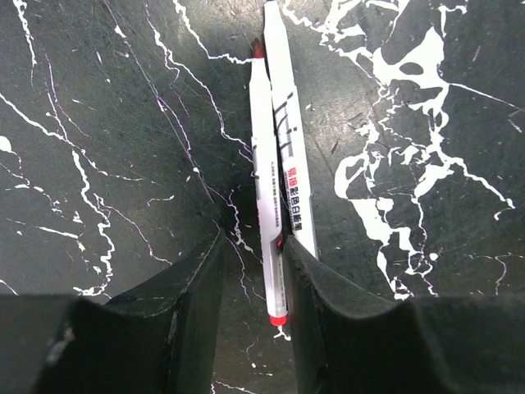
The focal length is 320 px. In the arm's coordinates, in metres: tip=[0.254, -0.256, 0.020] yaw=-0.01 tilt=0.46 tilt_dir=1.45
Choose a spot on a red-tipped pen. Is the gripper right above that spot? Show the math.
Red-tipped pen: pixel (257, 47)
Spot straight below the gripper: (252, 233)
Error right in the picture ≈ 0.002 m
Error up in the picture ≈ 0.081 m
Picture right, in the arm's axes = (cos(yaw), sin(yaw)) = (cos(-0.01), sin(-0.01)) = (1.000, -0.010)
Picture up, in the arm's axes = (-sin(yaw), cos(yaw)) = (0.010, 1.000)
Move = error right · picture right + error up · picture up = 0.002 · (1.000, -0.010) + 0.081 · (0.010, 1.000) = (0.003, 0.081) m
Goal = tip + move = (0.254, -0.256) + (0.003, 0.081) = (0.257, -0.175) m
Length of the move = √(0.003² + 0.081²) = 0.081 m
Lined up (within 0.02 m)? 0.081 ≥ 0.02, so no
